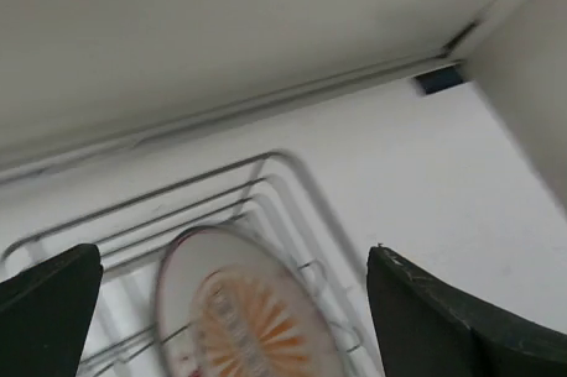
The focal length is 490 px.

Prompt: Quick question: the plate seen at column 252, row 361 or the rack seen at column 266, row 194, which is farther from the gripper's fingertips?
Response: The rack.

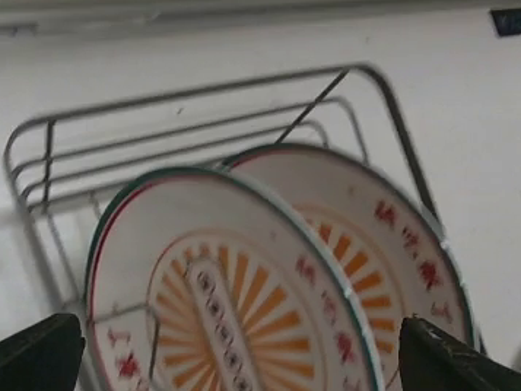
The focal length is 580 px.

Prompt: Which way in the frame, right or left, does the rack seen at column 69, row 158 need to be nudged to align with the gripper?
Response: Right.

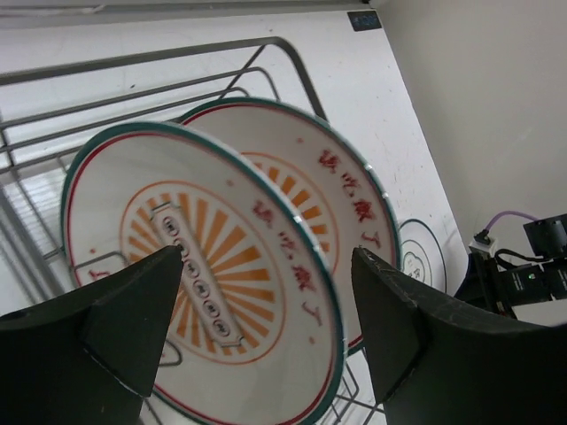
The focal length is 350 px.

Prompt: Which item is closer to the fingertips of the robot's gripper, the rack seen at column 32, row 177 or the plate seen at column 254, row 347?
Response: The plate.

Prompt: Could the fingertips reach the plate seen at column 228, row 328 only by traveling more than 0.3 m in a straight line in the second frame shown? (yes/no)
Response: No.

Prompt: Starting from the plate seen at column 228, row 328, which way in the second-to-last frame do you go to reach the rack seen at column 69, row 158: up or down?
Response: Up.

